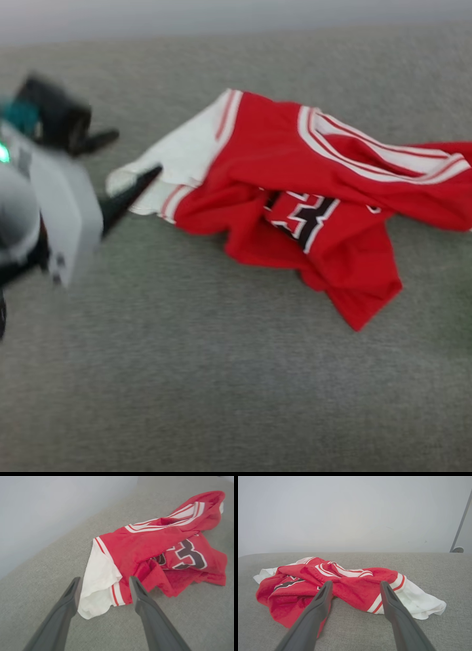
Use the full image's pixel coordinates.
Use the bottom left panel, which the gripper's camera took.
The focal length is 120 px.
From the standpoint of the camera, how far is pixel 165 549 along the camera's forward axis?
20.5cm

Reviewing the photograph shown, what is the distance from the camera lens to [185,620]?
0.202m

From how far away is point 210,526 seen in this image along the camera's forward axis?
0.814 ft

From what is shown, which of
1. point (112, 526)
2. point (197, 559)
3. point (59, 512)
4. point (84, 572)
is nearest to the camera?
point (197, 559)

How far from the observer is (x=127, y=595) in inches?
7.60

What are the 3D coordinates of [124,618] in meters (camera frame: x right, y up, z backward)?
(0.012, -0.092, -0.195)

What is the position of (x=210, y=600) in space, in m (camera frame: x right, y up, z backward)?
(0.170, -0.068, -0.222)

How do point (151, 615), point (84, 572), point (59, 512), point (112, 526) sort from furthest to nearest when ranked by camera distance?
point (59, 512)
point (112, 526)
point (84, 572)
point (151, 615)

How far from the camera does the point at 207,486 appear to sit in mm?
431

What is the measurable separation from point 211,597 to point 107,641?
8.04 inches

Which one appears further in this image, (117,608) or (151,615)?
(117,608)

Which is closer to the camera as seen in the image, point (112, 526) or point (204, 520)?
point (204, 520)

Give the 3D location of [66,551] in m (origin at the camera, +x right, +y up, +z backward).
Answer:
(-0.119, 0.029, -0.271)

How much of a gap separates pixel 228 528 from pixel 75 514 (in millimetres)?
479

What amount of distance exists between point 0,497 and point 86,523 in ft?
0.700

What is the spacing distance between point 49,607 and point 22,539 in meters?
0.286

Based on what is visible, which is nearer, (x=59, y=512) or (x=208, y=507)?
(x=208, y=507)

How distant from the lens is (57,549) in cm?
27.7

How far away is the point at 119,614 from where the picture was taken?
198 mm

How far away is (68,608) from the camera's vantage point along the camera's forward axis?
0.236 feet

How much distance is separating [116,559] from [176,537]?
11.1cm

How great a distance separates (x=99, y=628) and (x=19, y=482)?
383mm

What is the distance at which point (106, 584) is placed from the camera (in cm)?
20.6
